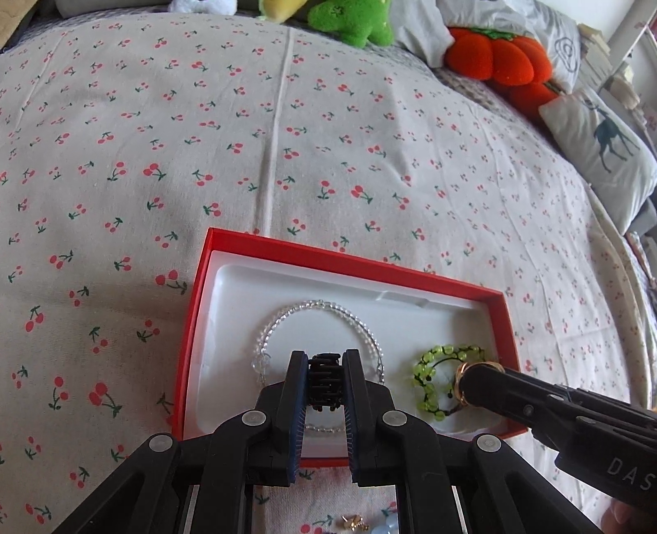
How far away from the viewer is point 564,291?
0.299 meters

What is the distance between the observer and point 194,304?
0.345 ft

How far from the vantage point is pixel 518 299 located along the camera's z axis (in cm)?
25.7

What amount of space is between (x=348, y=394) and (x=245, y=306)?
0.217 feet

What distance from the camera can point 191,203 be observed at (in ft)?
0.594

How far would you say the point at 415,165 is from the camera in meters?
0.286

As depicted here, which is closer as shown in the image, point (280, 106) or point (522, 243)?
point (280, 106)

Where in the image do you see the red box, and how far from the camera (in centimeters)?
(349, 263), 14.4 centimeters

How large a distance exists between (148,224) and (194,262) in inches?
1.70

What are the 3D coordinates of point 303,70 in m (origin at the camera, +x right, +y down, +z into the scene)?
(-0.028, -0.227, 0.275)

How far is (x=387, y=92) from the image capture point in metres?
0.302

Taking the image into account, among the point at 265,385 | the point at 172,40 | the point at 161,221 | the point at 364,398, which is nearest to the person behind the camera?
the point at 364,398

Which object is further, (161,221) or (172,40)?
(172,40)

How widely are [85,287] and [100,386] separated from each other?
0.058 meters

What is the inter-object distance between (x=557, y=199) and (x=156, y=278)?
55.7 cm

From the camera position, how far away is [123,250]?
0.151 m

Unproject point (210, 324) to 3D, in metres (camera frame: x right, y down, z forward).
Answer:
(-0.050, 0.020, 0.120)

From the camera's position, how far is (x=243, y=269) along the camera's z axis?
0.443 feet
